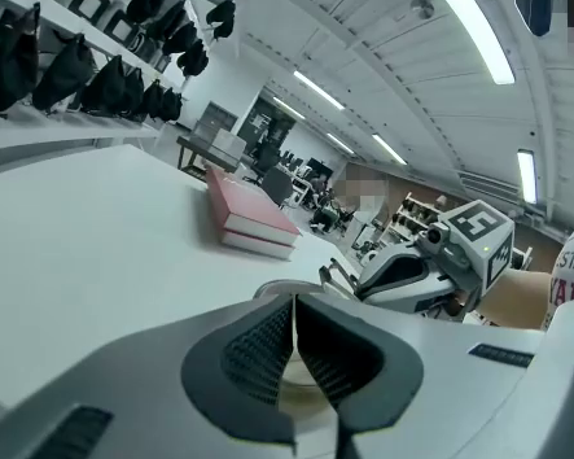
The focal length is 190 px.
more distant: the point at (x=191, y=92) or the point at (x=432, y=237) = point at (x=191, y=92)
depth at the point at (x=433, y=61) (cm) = 140
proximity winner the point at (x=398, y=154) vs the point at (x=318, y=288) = point at (x=318, y=288)
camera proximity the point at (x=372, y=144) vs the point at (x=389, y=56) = point at (x=389, y=56)
